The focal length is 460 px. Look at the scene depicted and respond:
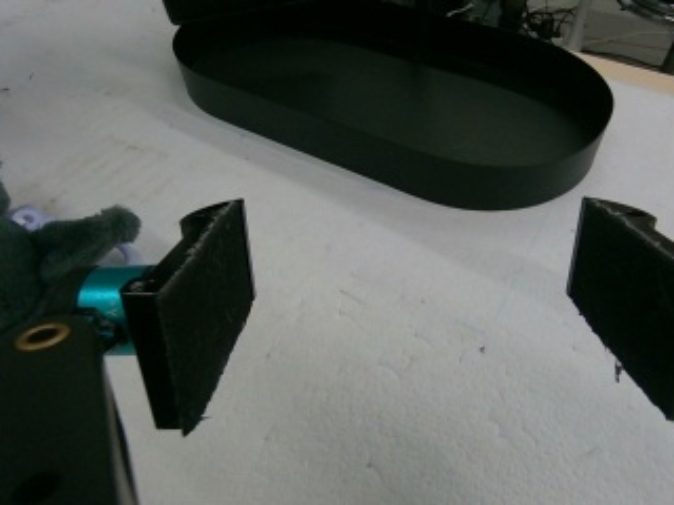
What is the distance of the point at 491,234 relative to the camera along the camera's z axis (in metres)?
0.220

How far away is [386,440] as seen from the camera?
15.9 cm

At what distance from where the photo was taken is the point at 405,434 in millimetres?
160

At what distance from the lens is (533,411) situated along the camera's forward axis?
161 millimetres

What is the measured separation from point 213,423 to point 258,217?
4.21 inches

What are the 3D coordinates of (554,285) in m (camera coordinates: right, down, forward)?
(0.098, 0.015, 0.197)

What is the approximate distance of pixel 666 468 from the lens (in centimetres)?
14.4

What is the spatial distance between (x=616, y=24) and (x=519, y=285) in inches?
81.38

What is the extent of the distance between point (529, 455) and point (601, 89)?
22.0 cm

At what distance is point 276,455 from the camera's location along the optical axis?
15.9 centimetres

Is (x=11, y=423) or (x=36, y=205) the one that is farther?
(x=36, y=205)

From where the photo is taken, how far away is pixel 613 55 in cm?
157.2

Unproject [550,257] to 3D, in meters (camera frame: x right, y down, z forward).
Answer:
(0.101, 0.002, 0.208)

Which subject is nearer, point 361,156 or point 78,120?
point 361,156

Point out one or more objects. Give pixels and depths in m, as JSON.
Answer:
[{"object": "tray", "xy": [517, 184], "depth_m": 0.219}]

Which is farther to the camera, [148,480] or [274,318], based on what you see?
[274,318]

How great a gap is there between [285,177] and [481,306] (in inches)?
5.13

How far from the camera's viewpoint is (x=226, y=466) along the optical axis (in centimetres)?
15.8
